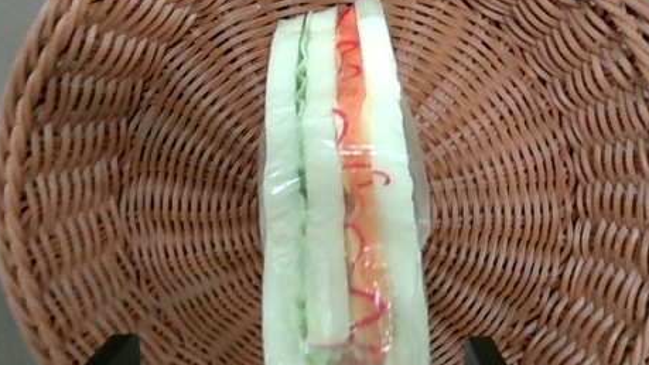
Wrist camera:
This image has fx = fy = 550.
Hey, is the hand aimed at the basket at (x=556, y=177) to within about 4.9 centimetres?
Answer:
no
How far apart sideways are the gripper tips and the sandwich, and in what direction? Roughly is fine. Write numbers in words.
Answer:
one centimetre right
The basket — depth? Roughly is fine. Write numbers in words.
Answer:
twenty-six centimetres
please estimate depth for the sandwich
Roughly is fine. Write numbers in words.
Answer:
seventeen centimetres
